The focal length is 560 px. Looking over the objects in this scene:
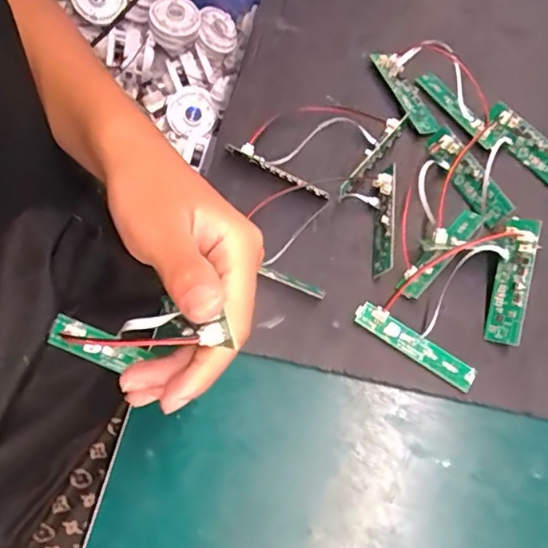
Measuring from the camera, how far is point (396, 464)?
1.126 feet

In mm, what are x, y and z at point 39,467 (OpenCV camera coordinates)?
(-164, 136, 389)

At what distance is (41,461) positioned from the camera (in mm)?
390

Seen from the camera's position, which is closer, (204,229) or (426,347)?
(204,229)

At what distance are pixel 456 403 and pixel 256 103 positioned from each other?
0.264m

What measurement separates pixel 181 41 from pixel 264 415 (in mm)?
598

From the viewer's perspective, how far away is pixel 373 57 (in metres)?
0.443

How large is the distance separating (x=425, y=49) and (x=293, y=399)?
0.914 feet

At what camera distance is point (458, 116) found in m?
0.423

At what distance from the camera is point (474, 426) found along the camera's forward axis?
13.75 inches

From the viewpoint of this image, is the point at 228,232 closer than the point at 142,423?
Yes

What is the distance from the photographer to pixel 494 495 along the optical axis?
1.096ft

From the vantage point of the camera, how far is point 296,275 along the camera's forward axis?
0.387 meters

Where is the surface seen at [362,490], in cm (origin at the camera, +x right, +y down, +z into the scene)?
(5.4, 13.2, 33.9)

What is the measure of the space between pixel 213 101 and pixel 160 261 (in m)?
0.570

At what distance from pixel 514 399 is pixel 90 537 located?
0.273 meters

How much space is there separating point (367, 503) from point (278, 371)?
9.7 centimetres

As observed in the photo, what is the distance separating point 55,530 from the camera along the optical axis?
395mm

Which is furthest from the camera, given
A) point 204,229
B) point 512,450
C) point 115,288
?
point 115,288

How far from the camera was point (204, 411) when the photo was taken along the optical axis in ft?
1.157

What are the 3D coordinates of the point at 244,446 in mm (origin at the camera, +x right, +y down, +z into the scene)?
(-19, 108, 348)

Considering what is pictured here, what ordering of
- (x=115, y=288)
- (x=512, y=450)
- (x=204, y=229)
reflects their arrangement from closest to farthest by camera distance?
(x=204, y=229)
(x=512, y=450)
(x=115, y=288)
